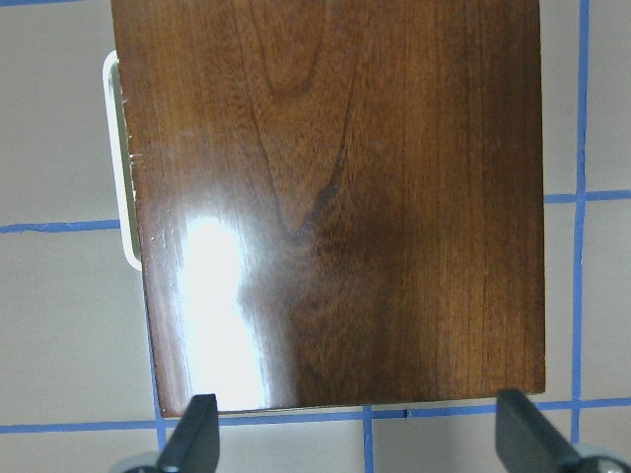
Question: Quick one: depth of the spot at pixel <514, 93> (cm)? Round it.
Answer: 27

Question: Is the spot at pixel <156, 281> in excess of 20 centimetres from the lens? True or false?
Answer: True.

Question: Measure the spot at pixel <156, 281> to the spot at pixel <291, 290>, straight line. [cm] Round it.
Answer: 8

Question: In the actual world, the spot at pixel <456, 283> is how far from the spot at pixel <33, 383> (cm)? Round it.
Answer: 51

